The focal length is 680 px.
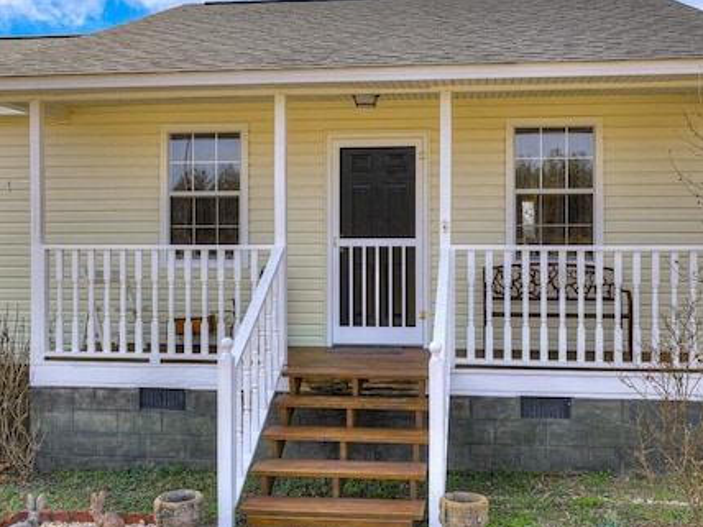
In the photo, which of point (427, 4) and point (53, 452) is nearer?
point (53, 452)

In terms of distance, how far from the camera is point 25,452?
6.05 meters

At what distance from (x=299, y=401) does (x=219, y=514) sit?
1024 millimetres

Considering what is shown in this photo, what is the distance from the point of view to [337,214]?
696cm

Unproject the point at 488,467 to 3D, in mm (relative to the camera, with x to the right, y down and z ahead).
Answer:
(1122, 1657, 5540)

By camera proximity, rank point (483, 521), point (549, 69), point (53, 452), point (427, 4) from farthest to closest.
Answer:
point (427, 4), point (53, 452), point (549, 69), point (483, 521)

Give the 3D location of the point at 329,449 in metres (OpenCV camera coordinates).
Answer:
(-0.18, 1.54, 5.73)

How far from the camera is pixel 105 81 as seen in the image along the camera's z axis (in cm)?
562

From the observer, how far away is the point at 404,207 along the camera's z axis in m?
6.87

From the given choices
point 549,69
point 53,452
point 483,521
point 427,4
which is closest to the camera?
point 483,521

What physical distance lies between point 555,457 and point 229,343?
2814 millimetres

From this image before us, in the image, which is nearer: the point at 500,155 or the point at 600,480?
the point at 600,480

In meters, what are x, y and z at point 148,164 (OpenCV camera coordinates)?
(-2.13, -1.05, 7.31)

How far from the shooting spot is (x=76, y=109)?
736cm

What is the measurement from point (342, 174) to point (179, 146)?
1787mm

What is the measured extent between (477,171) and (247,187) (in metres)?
2.38

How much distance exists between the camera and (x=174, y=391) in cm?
595

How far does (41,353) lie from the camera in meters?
6.04

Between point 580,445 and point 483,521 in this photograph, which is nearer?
point 483,521

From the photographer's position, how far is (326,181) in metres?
6.96

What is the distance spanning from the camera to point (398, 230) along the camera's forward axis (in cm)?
689

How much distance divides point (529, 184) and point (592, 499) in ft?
10.2

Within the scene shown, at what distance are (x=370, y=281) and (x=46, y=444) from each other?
3245 mm
